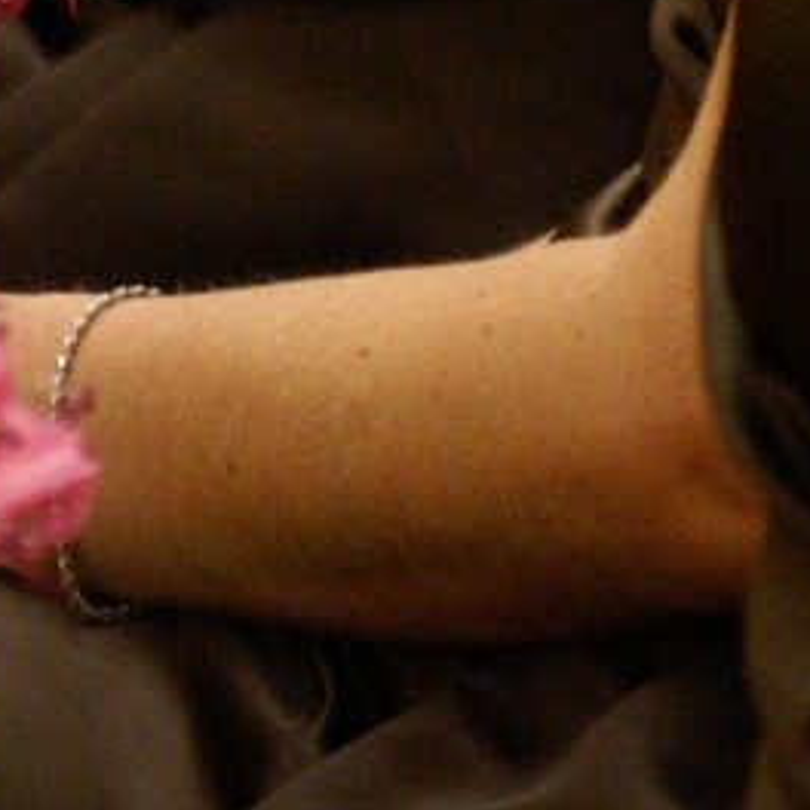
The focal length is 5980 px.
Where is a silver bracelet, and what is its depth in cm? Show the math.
Location: (59, 412)
Opposite edges: (87, 624), (96, 296)
Size in the image = √((96 - 87)² + (624 - 296)²) = 328 px
True size ≈ 6.7 cm
Depth = focal length · true size / size in the image = 5980 · 6.7 / 328 = 122.2 cm
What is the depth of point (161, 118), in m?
1.43
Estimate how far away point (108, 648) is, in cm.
120.5
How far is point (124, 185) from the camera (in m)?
1.42
